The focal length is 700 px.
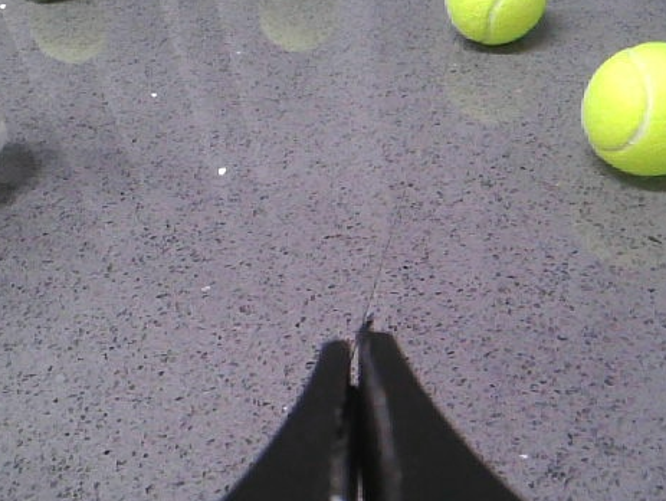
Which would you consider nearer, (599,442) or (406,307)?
(599,442)

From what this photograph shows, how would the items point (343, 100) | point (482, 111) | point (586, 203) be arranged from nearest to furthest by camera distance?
point (586, 203) → point (482, 111) → point (343, 100)

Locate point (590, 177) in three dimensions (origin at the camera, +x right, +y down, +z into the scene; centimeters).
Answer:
(13.2, -3.7, 35.5)

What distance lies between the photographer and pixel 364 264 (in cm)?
32.9

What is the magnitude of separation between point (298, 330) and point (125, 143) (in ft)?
0.657

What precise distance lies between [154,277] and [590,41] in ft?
1.046

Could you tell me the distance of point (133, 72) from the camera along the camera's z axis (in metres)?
0.506

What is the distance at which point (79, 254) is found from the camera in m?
0.363

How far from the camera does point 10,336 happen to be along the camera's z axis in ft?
1.071

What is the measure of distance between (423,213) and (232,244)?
9.7 centimetres

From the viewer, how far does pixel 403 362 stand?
0.106m

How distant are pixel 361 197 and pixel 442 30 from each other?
0.194m

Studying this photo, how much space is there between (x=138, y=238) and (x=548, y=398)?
214 millimetres

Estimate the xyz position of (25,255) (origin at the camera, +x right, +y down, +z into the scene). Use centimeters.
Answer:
(-15.6, 0.2, 36.7)

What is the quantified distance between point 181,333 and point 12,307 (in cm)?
8.9

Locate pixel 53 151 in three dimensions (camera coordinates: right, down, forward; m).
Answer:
(-0.172, -0.061, 0.439)

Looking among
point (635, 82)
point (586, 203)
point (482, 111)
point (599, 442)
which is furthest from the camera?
point (482, 111)

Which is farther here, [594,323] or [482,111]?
[482,111]

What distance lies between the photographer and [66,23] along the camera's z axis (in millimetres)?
589

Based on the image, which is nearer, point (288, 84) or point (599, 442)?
point (599, 442)

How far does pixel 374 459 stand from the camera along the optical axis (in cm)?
8.7

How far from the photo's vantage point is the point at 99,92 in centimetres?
49.0

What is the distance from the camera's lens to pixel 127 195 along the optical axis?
0.394 m
